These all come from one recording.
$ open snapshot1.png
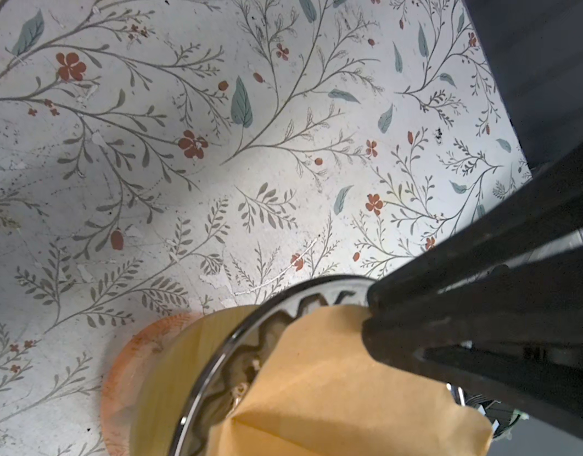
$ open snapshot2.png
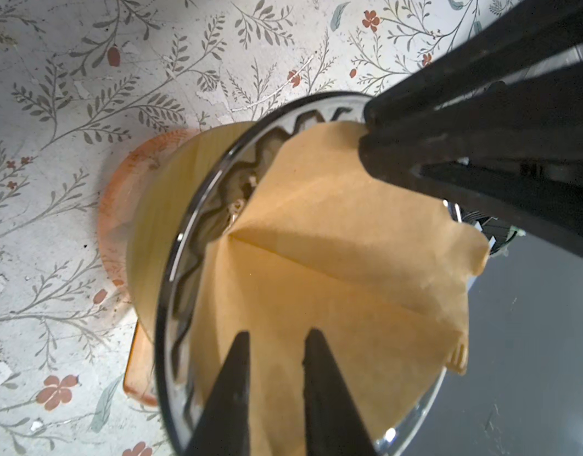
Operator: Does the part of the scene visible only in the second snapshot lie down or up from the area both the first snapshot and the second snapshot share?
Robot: Down
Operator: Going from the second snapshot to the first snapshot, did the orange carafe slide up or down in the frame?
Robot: Down
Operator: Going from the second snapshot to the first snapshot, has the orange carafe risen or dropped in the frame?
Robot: Dropped
